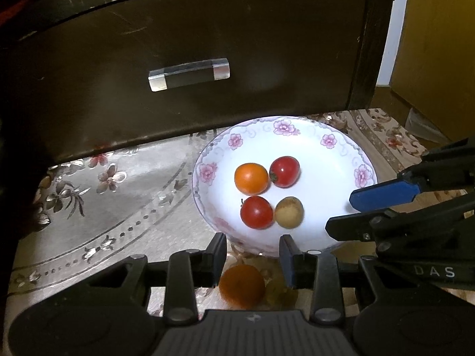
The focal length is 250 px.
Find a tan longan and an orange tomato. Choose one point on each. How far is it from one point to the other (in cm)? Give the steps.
Tan longan: pixel (288, 212), depth ≈ 21.2 cm
Orange tomato: pixel (251, 178), depth ≈ 23.7 cm
Offset across the image ≈ 4.3 cm
Depth offset = 23.7 − 21.2 = 2.5 cm
Total distance = √(offset across the image² + depth offset²) = √(4.3² + 2.5²) = 5.0 cm
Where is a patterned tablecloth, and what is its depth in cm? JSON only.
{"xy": [116, 190], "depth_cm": 26.2}
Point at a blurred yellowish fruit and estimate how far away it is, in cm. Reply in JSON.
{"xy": [280, 295], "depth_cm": 17.0}
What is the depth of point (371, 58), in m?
0.297
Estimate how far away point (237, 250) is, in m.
0.220
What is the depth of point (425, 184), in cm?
14.2
